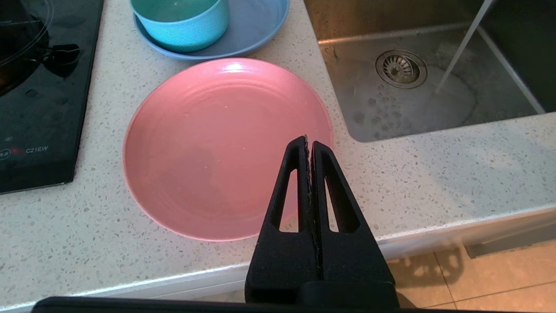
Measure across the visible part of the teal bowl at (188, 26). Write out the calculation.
Actual size ~ 10.0 cm
Opposite edges: (143, 26), (228, 26)
Apparent size = 228 - 143 = 85 px
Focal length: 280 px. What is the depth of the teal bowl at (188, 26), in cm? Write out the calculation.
Distance = focal length * actual size / apparent size = 280 * 10.0 / 85 = 32.9 cm
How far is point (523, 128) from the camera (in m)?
0.314
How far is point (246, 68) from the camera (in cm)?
32.2
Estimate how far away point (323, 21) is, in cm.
63.7
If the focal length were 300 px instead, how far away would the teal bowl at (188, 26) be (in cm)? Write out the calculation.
Distance = focal length * actual size / apparent size = 300 * 10.0 / 85 = 35.3 cm
